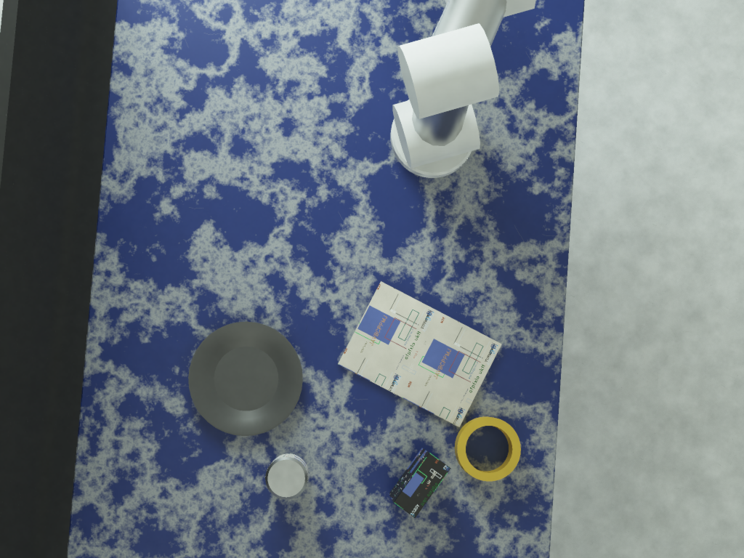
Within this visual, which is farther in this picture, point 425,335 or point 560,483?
point 560,483

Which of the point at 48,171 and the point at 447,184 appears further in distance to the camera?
the point at 447,184

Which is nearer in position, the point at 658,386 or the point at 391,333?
the point at 391,333

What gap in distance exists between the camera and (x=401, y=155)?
231.5 centimetres

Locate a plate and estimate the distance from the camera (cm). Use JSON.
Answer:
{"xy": [245, 378], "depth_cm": 230.9}

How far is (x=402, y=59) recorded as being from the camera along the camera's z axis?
76.87 inches

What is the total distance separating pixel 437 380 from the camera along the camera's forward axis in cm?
231.2

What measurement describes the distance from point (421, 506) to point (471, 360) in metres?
0.295

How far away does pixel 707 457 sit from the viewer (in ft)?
9.745

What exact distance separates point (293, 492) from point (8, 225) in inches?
24.01

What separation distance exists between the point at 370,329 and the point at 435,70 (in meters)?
0.557

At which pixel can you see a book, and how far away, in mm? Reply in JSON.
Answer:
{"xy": [419, 354], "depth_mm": 2315}

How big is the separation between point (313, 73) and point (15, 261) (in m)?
0.638

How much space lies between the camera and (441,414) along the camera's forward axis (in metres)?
2.308

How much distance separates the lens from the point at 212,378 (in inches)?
90.80

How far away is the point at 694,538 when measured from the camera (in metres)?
2.956

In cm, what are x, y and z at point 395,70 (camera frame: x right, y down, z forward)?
(4.0, -35.0, 236.1)

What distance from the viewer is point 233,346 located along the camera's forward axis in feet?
7.582

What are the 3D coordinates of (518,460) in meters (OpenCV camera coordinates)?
(0.236, 0.293, 2.268)
